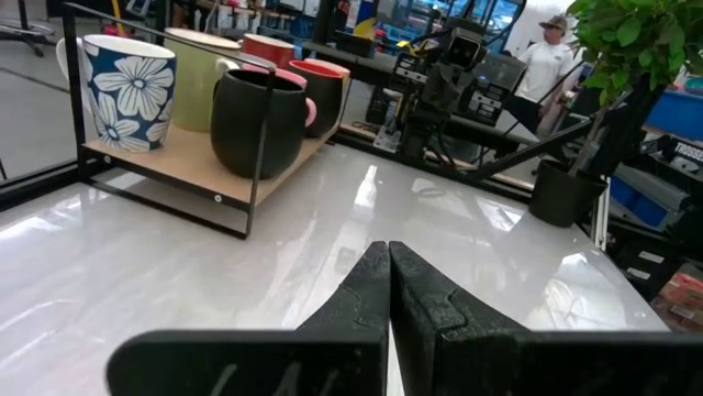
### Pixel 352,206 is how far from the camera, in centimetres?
It's roughly 52.3 centimetres from the lens.

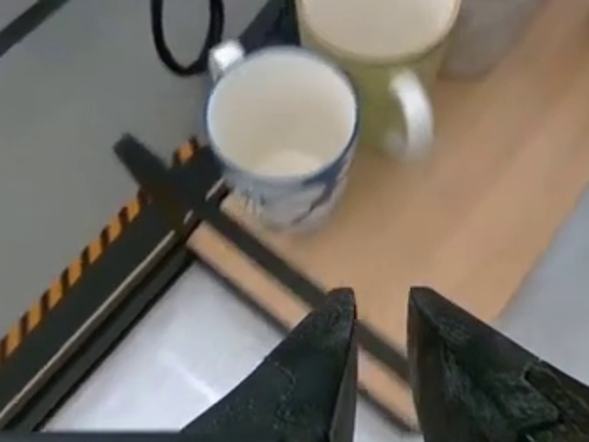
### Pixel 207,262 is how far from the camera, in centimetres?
It's roughly 41.2 centimetres from the lens.

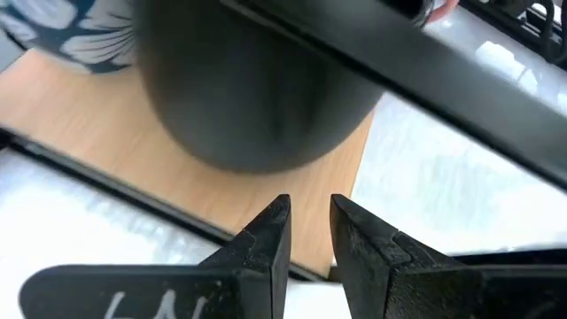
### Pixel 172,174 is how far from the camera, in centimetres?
It's roughly 14.7 centimetres from the lens.

